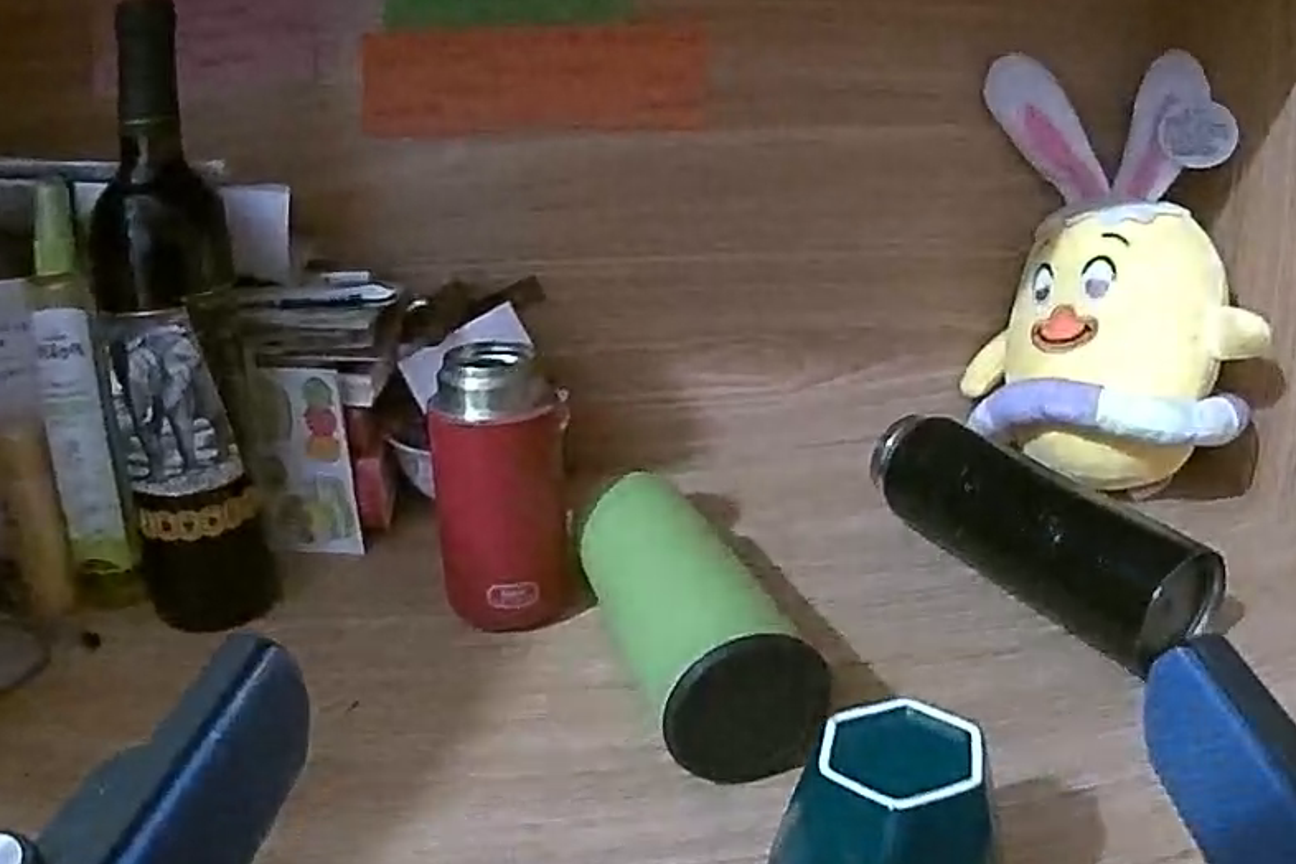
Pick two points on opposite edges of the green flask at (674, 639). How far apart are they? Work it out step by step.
Physical size ~ 6.3 cm
Edge pixels: (623, 665), (767, 592)
Apparent size = sqrt((767 - 623)**2 + (665 - 592)**2) = 161 px
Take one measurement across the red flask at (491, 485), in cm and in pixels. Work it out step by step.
Physical size ~ 6.0 cm
Edge pixels: (434, 491), (565, 478)
Apparent size = sqrt((565 - 434)**2 + (491 - 478)**2) = 132 px
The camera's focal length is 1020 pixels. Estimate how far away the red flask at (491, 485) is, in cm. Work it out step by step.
Distance from the camera = focal length * physical size / apparent size = 1020 * 6.0 / 132 = 46.4 cm
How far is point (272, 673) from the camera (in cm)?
9.6
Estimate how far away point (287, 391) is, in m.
0.489
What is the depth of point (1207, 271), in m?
0.547
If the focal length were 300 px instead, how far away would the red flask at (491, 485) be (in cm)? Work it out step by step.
Distance from the camera = focal length * physical size / apparent size = 300 * 6.0 / 132 = 13.6 cm
